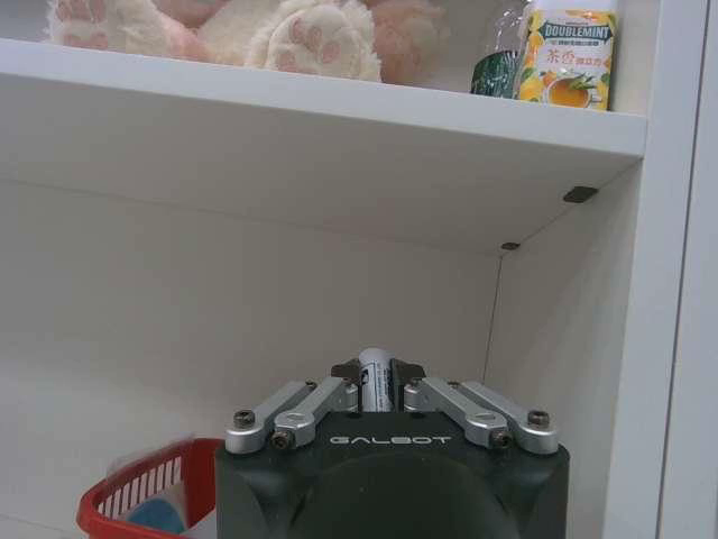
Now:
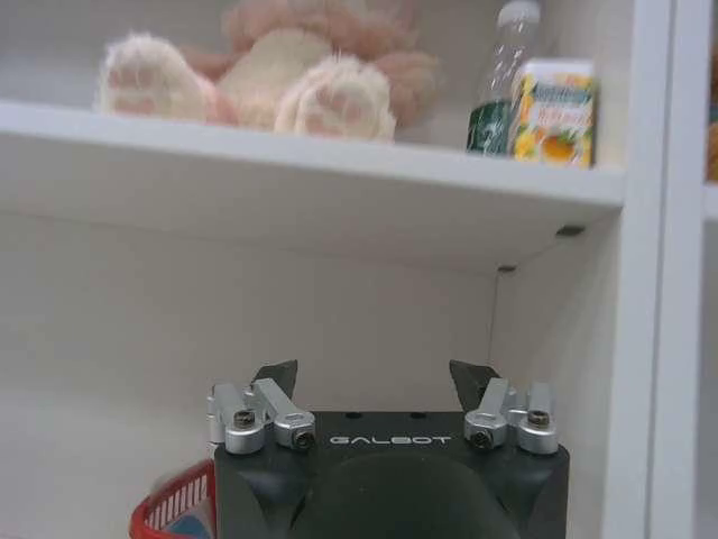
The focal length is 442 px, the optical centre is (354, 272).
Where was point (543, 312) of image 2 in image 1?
[547, 291]
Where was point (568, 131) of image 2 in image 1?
[582, 75]
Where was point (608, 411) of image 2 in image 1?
[616, 402]
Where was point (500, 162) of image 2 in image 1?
[502, 101]
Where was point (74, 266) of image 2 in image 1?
[54, 235]
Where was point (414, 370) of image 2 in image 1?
[407, 354]
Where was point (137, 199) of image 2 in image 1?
[106, 157]
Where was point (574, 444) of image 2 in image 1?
[575, 444]
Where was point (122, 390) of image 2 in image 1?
[100, 365]
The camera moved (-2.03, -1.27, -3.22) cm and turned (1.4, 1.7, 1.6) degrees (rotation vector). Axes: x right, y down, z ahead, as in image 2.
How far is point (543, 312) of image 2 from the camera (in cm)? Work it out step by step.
Match in image 1: (547, 291)
Lens distortion: small
Corrected for the turn = (547, 291) rotated by (-1.4, -1.7, -1.6) degrees = (532, 296)
Shift in y = 296 − 312 = -16 px
Pixels from centre = 296 − 272 = 24 px
Depth = (focal length × move down − pixels from centre × move ahead) ÷ shift = (442 × (-1.27) − 24 × (-3.22)) ÷ (-16) = (-561.34 − (-77.28)) ÷ (-16) = -484.06 ÷ (-16) = 30.3 cm
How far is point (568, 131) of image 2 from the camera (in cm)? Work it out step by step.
Match in image 1: (582, 75)
Lens distortion: small
Corrected for the turn = (582, 75) rotated by (-1.4, -1.7, -1.6) degrees = (558, 85)
Shift in y = 85 − 131 = -46 px
Pixels from centre = 85 − 272 = -187 px
Depth = (focal length × move down − pixels from centre × move ahead) ÷ shift = (442 × (-1.27) − (-187) × (-3.22)) ÷ (-46) = (-561.34 − 602.14) ÷ (-46) = -1163.48 ÷ (-46) = 25.3 cm
